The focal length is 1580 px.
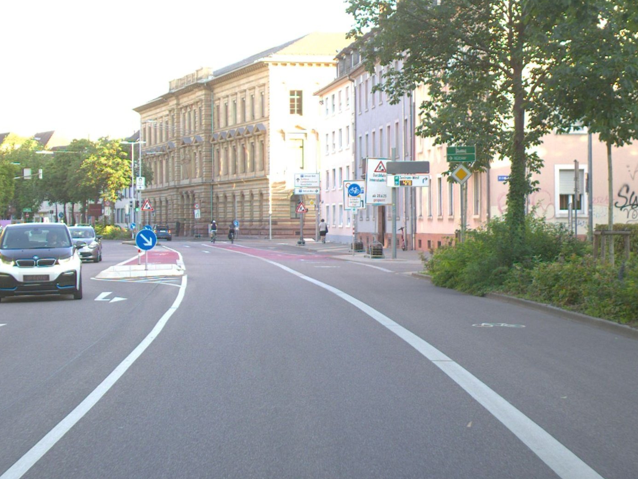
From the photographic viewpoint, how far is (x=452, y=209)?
76.1m

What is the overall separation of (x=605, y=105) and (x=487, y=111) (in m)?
16.3

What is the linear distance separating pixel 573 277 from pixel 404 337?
326 inches

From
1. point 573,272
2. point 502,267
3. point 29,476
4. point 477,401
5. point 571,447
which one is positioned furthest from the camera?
point 502,267

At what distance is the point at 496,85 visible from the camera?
38435 millimetres

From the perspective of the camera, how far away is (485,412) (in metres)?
12.7

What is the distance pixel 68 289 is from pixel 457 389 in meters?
18.5

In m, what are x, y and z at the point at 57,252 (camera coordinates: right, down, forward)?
(-5.23, 0.26, 31.59)

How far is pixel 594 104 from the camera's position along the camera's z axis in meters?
27.2

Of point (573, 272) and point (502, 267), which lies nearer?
point (573, 272)

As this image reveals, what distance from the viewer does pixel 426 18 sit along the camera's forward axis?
3535cm

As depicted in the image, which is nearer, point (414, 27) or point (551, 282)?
point (551, 282)

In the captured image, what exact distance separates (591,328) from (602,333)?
104 centimetres

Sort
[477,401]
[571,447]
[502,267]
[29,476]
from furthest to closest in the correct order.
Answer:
[502,267] → [477,401] → [571,447] → [29,476]

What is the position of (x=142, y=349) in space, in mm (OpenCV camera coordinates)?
(-2093, 1293, 18821)

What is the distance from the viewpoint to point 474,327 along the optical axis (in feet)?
77.7

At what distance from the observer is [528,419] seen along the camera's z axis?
12.4m

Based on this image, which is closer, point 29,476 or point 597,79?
point 29,476

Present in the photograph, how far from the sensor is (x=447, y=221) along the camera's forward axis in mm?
77401

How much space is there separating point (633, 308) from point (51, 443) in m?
14.5

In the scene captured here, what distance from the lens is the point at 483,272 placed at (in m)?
35.3

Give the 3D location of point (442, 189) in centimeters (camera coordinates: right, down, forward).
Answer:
(616, -246, 7880)

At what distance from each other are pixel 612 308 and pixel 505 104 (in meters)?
13.3
